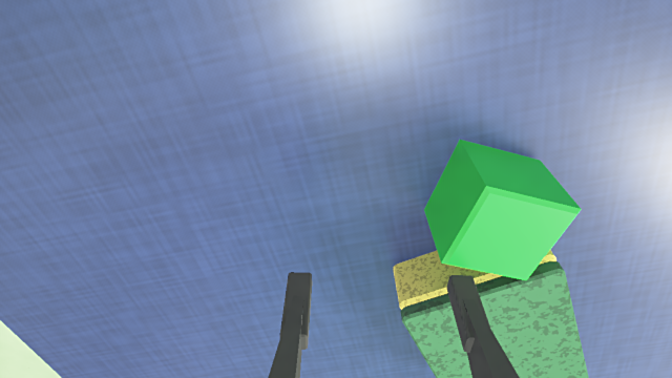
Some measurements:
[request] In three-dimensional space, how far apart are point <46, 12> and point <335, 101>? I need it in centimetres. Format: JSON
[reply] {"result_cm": 8.9}
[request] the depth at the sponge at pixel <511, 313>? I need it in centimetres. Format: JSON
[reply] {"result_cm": 15.3}
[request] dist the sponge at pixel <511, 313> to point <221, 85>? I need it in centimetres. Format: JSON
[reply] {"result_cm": 13.1}
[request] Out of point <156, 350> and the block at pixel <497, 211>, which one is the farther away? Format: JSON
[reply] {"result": "point <156, 350>"}
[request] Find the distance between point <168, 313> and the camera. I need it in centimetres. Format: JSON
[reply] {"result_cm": 19.5}
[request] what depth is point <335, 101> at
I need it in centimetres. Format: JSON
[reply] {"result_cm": 13.7}
